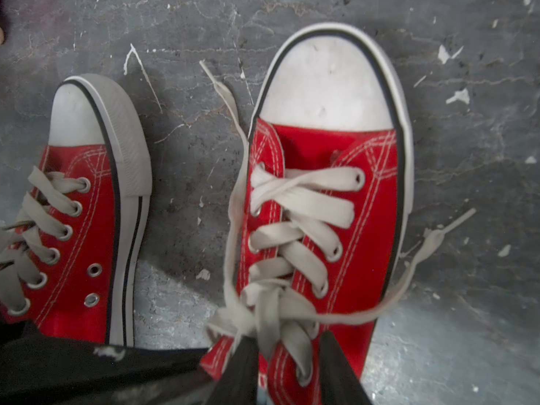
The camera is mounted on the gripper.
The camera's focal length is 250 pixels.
Input: With zero at the image's left edge, would a horizontal ruler reading at the red sneaker seen at (64, 272) exceed one at the shoe seen at (322, 197)?
Output: No
Input: When rendering a z-buffer whose values increase with distance from the camera, which has the smaller value, the shoe seen at (322, 197) or the red sneaker seen at (64, 272)?
Output: The shoe
Input: Would an arrow drawn from the gripper pointing toward the red sneaker seen at (64, 272) aim to the left or right?
Output: Left
Input: Assuming the red sneaker seen at (64, 272) and the shoe seen at (322, 197) were identical in real size, which would cover fewer pixels, the shoe seen at (322, 197) or the red sneaker seen at (64, 272)?
Output: The red sneaker
